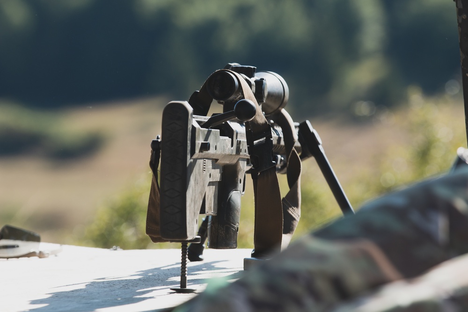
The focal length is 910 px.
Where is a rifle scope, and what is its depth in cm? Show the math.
Position in the image: (258, 83)
Endpoints: (208, 80), (288, 94)
Size in the image = sqrt((288 - 208)^2 + (94 - 80)^2) = 81 px
Real size: about 10.6 cm
Distance = focal length * real size / size in the image = 910 * 10.6 / 81 = 119.1 cm
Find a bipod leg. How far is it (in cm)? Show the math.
Position in the image: (324, 165)
Endpoints: (302, 122), (350, 214)
Size in the image = sqrt((350 - 302)^2 + (214 - 122)^2) = 104 px
Real size: about 15.0 cm
Distance = focal length * real size / size in the image = 910 * 15.0 / 104 = 131.2 cm
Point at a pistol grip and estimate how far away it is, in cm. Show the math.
Position in the image: (225, 223)
Endpoints: (217, 249), (236, 190)
Size in the image = sqrt((236 - 217)^2 + (249 - 190)^2) = 62 px
Real size: about 7.5 cm
Distance = focal length * real size / size in the image = 910 * 7.5 / 62 = 110.1 cm
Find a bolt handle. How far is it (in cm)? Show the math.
Position in the image: (238, 112)
Endpoints: (201, 126), (255, 106)
Size in the image = sqrt((255 - 201)^2 + (126 - 106)^2) = 58 px
Real size: about 6.6 cm
Distance = focal length * real size / size in the image = 910 * 6.6 / 58 = 103.6 cm
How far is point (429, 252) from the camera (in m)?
0.664
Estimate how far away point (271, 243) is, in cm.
111.6
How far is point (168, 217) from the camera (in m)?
0.965
